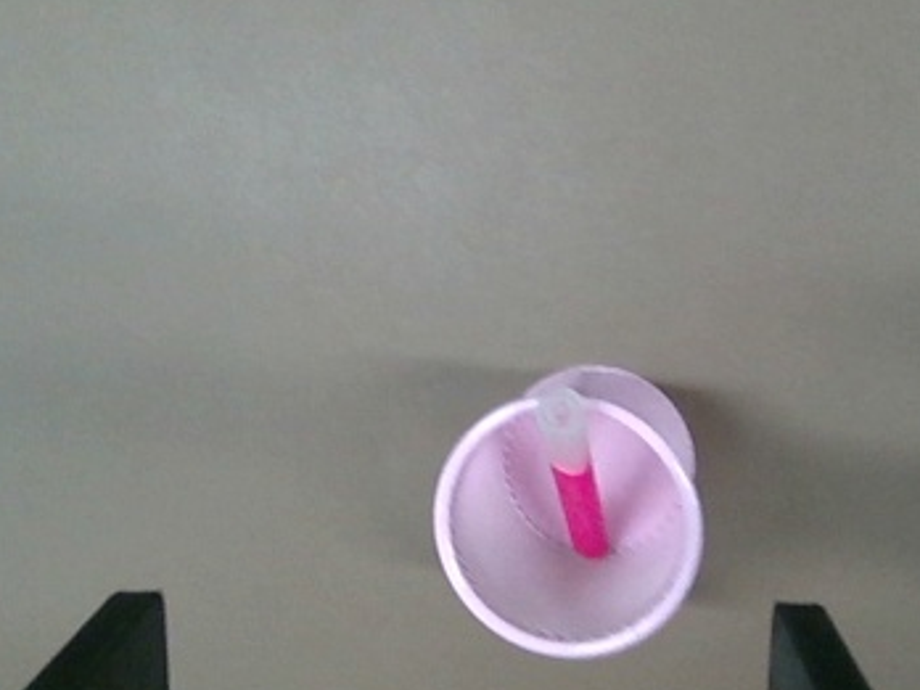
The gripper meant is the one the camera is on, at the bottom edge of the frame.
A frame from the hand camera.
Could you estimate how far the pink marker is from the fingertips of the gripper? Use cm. 16.5
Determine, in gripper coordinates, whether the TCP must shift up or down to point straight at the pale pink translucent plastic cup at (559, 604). down
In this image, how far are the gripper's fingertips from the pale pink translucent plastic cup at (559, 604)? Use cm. 22.4
